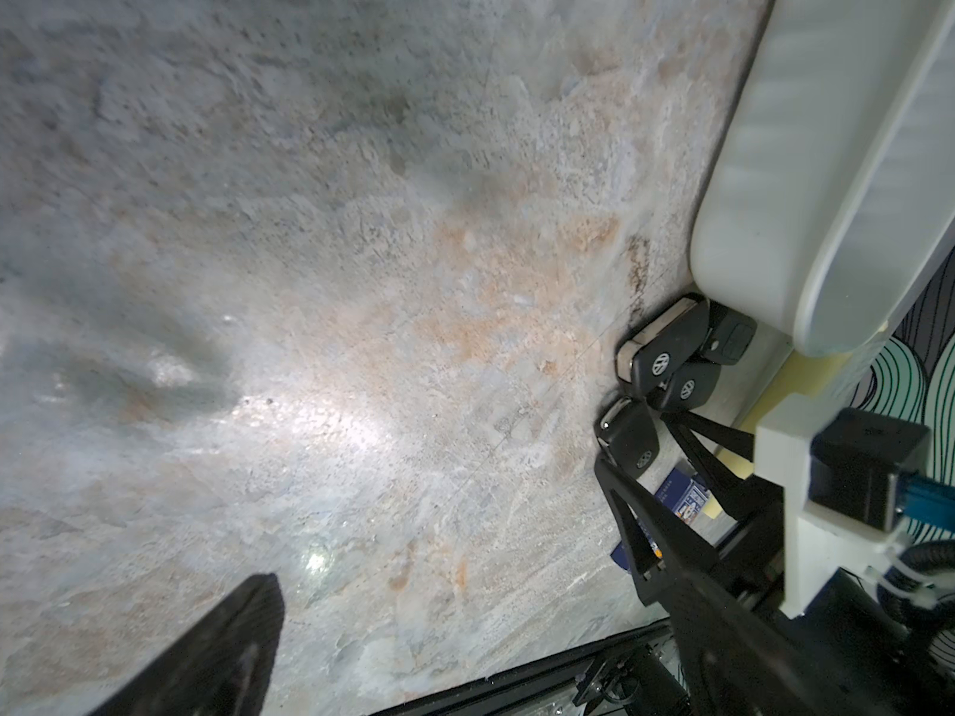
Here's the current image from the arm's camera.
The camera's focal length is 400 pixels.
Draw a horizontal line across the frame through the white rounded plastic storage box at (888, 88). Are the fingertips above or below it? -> Below.
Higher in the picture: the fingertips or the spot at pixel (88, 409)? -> The spot at pixel (88, 409).
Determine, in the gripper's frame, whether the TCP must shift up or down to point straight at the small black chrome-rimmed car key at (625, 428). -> down
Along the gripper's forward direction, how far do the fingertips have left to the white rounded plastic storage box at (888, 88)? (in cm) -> 9.4
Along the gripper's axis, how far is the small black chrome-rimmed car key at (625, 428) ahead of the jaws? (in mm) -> 130
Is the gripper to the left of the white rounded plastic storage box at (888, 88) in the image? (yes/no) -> Yes.
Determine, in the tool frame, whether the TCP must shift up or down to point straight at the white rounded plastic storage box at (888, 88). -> up
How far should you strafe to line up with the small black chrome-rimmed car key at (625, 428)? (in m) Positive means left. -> -0.088
